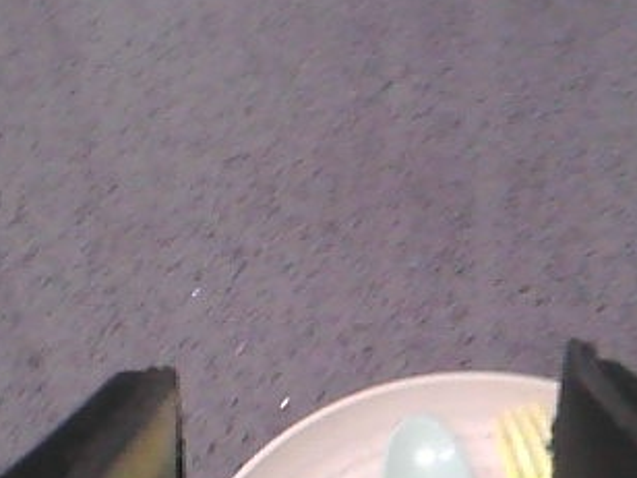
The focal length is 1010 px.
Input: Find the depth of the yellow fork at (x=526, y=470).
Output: 13.9 inches
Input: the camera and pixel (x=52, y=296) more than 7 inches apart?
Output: Yes
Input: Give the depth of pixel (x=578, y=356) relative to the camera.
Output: 4.6 inches
